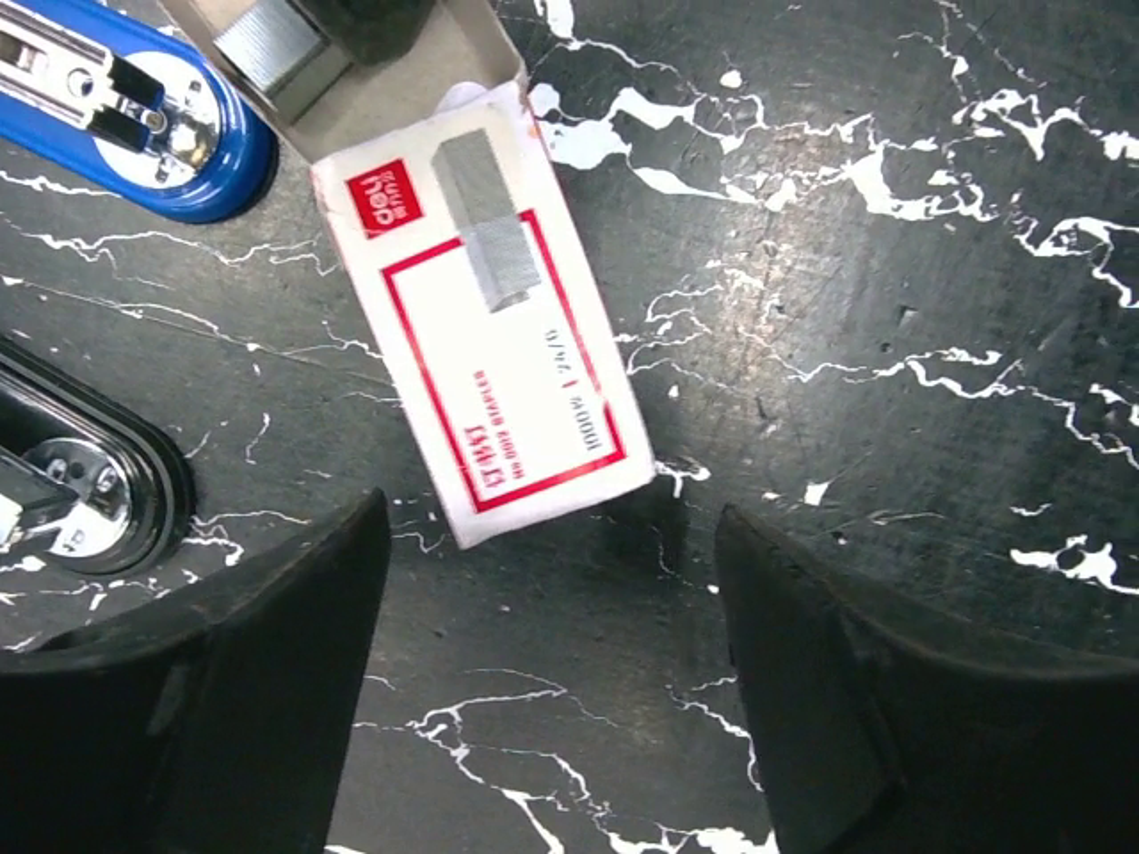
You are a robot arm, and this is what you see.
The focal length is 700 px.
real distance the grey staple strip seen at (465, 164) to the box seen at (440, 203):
7mm
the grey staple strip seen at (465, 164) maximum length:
28mm
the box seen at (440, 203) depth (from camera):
111mm
